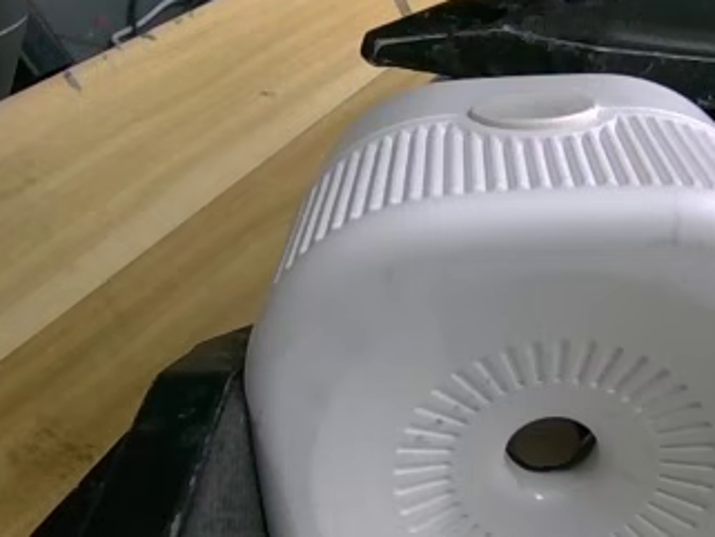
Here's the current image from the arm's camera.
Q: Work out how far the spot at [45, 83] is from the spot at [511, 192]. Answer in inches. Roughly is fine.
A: Straight line: 8 in.
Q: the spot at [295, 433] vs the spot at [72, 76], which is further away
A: The spot at [72, 76] is further.
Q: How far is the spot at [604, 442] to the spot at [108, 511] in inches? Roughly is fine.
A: Roughly 2 in in a straight line.
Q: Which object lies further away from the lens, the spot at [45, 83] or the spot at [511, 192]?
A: The spot at [45, 83], by depth.
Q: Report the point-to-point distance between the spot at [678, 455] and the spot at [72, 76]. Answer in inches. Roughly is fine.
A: Approximately 8 in.
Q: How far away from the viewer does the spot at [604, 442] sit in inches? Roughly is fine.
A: Close to 3 in.
